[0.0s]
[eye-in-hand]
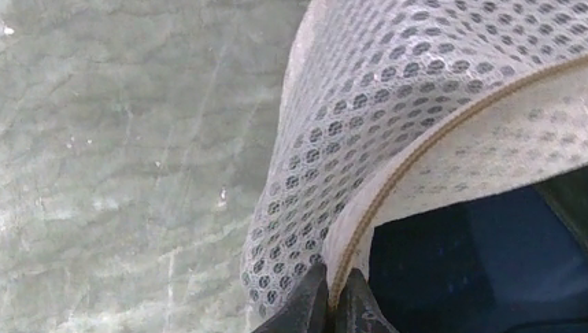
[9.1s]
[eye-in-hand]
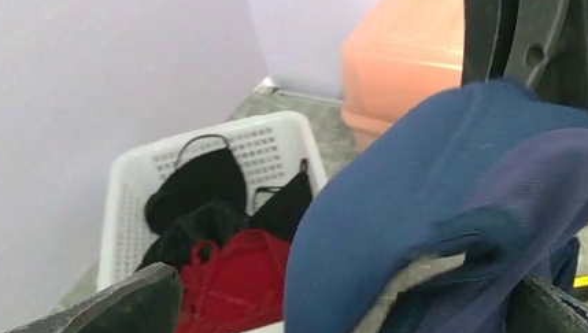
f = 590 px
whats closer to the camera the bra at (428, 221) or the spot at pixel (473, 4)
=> The bra at (428, 221), it seems.
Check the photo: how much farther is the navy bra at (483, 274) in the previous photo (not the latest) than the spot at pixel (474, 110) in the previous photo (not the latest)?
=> Roughly 5.3 cm farther from the camera.
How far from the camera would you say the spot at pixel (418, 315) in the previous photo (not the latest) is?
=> Close to 17.7 cm.
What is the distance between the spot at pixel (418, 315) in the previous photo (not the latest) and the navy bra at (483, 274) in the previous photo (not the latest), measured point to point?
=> They're about 2.6 cm apart.
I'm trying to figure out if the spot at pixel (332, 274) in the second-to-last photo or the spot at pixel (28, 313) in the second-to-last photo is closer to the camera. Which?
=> The spot at pixel (332, 274) in the second-to-last photo, by the look of it.
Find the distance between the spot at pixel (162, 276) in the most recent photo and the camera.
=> The camera is 14.2 cm from the spot at pixel (162, 276) in the most recent photo.
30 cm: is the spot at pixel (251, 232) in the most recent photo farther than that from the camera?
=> Yes.
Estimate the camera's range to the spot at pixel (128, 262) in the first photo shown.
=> Depth: 19.9 cm.
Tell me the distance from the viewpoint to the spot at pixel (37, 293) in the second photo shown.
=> Estimated at 77.1 cm.
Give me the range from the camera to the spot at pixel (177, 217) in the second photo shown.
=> About 78.9 cm from the camera.
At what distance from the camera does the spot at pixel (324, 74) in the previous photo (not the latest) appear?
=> It's about 15.4 cm away.
